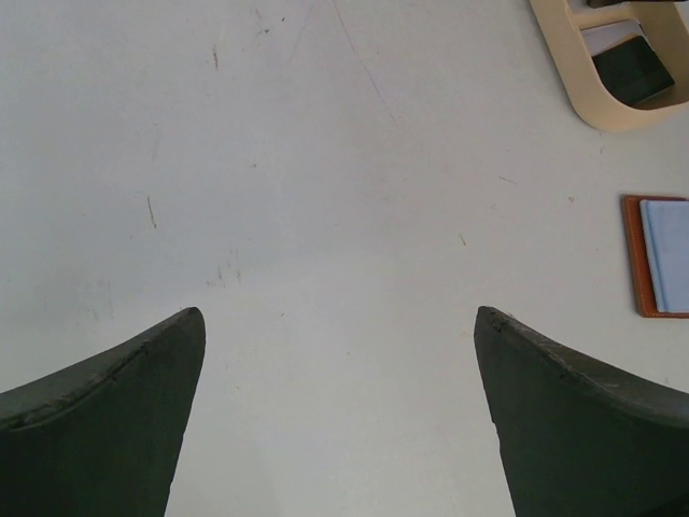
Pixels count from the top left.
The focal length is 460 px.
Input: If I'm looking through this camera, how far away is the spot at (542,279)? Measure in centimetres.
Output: 37 cm.
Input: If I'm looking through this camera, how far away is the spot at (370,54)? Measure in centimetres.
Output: 40 cm.
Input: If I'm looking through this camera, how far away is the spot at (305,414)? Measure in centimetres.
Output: 33 cm.
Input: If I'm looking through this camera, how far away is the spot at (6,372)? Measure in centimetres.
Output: 31 cm.
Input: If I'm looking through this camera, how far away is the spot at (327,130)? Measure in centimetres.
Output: 38 cm.
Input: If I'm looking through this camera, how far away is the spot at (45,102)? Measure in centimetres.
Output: 36 cm.
